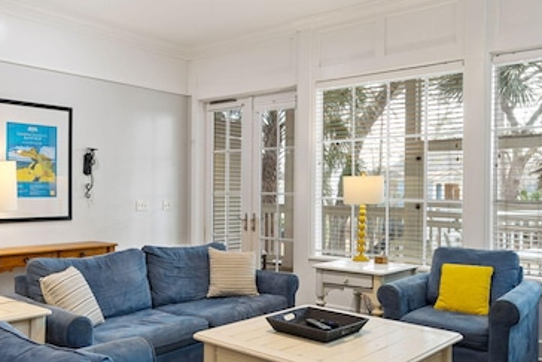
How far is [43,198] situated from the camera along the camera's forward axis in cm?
469

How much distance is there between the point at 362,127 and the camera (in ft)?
16.2

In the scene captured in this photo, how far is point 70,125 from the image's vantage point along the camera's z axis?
4939 mm

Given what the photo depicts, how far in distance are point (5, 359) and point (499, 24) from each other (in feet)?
13.1

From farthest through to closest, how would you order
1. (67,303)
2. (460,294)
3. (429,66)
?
(429,66), (460,294), (67,303)

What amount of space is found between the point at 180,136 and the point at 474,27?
3.23 m

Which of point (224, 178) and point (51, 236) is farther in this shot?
point (224, 178)

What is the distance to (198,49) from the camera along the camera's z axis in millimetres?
6058

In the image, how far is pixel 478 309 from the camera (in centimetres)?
360

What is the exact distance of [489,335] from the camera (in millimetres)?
3184

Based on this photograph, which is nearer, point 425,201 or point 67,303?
point 67,303

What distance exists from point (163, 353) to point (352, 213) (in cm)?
244

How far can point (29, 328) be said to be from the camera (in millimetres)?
2477

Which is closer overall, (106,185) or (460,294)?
(460,294)

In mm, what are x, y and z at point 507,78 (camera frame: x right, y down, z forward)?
(1772, -769, 4194)

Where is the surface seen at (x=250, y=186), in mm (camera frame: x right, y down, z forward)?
(-224, 68, 5776)

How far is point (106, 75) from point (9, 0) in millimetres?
1106

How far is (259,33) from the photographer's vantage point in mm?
5547

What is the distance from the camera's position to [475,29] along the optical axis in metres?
4.22

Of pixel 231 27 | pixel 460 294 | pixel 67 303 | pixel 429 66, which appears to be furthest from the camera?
pixel 231 27

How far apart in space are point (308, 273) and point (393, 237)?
0.92 metres

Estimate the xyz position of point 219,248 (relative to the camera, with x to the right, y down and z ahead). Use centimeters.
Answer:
(-42, 54, 426)

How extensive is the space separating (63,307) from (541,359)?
330 cm
